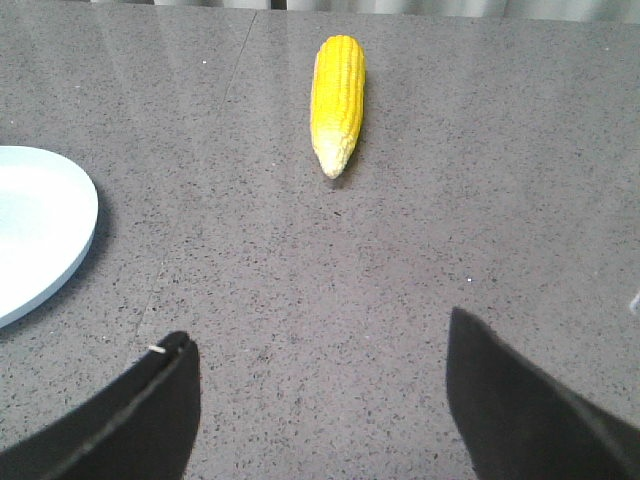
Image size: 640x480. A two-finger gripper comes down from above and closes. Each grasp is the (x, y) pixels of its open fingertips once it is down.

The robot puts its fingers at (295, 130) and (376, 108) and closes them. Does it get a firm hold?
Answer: Yes

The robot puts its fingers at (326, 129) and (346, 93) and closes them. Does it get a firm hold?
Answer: No

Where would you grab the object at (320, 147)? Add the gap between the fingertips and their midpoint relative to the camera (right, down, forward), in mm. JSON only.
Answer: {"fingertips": [[300, 115], [373, 118]], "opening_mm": 67, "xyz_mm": [19, -103, 454]}

